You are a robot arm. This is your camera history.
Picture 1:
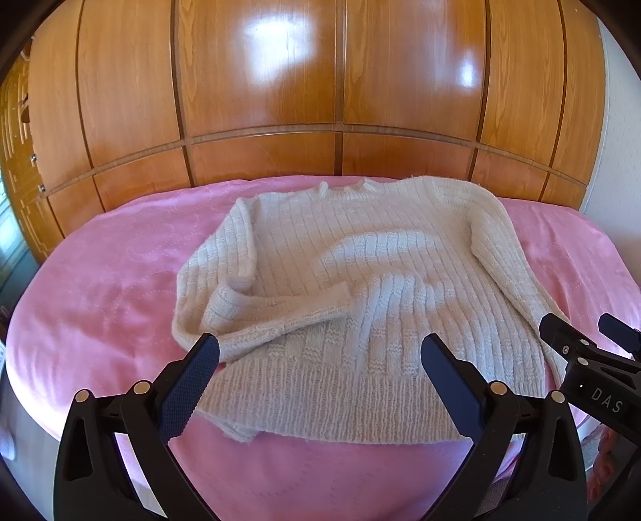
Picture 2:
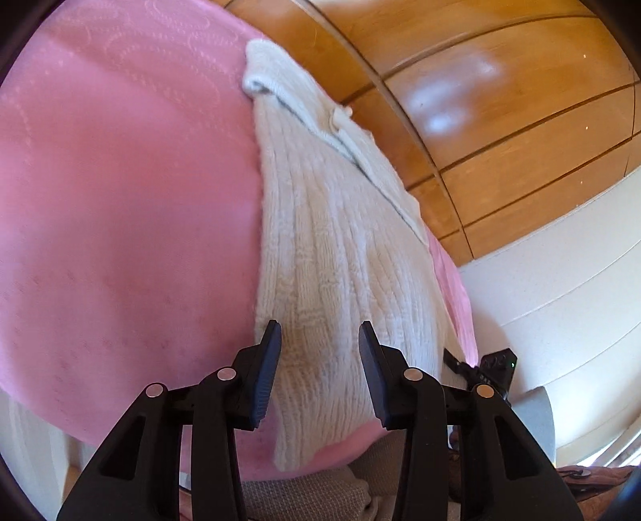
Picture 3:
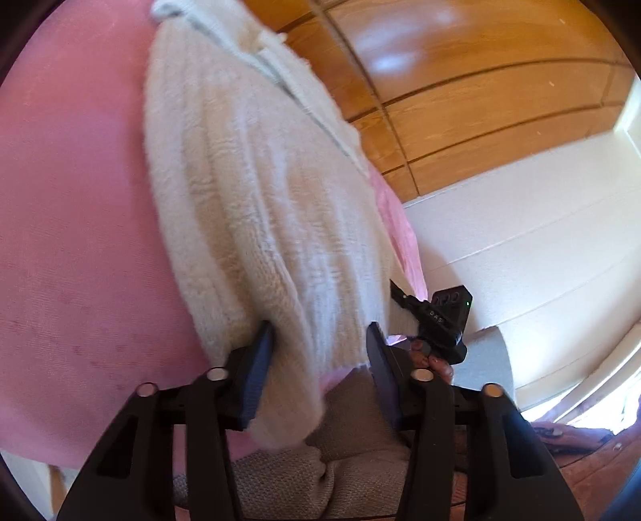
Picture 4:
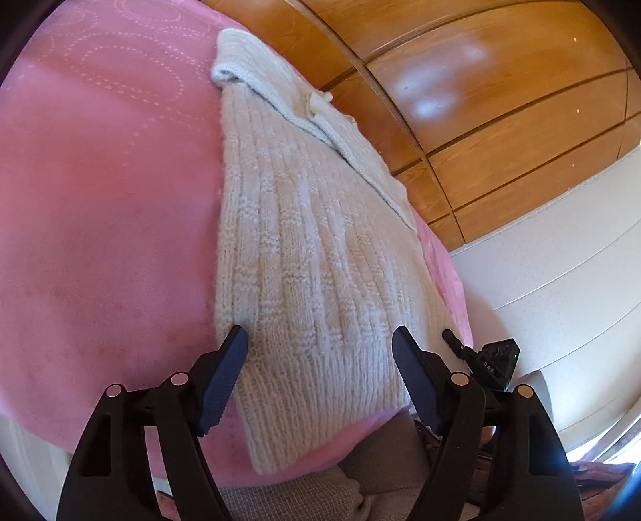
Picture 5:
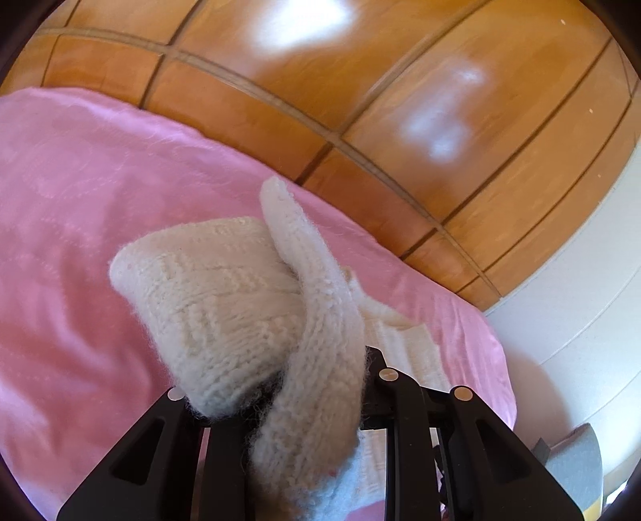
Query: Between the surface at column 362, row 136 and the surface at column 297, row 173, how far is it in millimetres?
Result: approximately 155 mm
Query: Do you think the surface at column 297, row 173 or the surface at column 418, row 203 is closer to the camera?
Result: the surface at column 297, row 173
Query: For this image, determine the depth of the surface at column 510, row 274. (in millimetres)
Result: approximately 882 mm
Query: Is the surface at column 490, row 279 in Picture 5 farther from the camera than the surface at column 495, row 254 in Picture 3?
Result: no
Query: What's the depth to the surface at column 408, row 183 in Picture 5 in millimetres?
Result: approximately 547 mm
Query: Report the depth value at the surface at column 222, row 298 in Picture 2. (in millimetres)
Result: approximately 114 mm
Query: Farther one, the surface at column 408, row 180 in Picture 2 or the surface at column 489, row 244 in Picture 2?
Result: the surface at column 489, row 244 in Picture 2
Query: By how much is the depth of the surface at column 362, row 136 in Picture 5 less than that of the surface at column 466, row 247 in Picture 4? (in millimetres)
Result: 787 mm
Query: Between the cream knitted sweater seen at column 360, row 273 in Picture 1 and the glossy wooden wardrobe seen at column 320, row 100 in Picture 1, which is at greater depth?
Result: the glossy wooden wardrobe
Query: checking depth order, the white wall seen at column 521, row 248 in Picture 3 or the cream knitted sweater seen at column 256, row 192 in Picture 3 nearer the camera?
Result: the cream knitted sweater
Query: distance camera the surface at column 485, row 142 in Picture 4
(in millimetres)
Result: approximately 639 mm
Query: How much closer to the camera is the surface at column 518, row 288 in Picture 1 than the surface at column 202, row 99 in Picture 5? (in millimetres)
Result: 78 mm
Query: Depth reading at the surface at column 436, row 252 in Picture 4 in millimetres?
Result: approximately 792 mm
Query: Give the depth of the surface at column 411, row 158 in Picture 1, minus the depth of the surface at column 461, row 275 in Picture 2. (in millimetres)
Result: -730 mm
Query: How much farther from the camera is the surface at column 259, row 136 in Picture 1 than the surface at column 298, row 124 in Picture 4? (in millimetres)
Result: 253 mm
